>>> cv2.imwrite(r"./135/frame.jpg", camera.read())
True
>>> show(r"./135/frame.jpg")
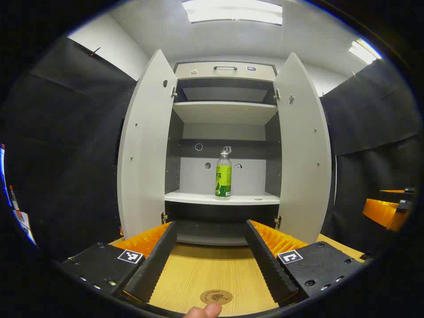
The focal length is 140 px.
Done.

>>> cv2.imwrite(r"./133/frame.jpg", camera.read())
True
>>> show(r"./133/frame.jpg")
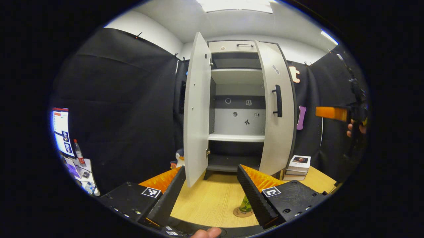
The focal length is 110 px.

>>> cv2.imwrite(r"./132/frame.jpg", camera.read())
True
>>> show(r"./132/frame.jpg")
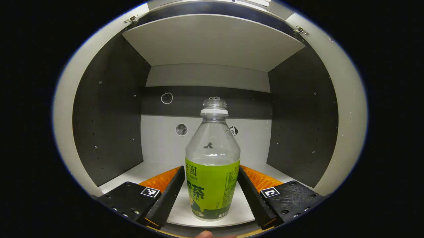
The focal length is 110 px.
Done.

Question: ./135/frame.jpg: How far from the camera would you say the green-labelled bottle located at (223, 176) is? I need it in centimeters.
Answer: 50.3

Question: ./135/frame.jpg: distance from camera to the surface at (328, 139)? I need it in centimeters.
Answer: 23.4

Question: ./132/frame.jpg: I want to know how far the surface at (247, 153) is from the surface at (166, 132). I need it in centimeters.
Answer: 28.5

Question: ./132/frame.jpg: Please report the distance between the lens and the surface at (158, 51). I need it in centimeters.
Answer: 23.6

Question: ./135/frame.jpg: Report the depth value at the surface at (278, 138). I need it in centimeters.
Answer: 55.2

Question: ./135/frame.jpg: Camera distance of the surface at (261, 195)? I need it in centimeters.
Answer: 59.7

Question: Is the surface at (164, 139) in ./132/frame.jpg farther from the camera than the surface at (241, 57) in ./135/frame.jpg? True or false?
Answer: false

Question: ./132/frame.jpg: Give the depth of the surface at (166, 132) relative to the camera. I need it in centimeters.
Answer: 31.4

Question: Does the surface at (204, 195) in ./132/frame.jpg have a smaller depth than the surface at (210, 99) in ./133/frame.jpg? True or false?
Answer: true

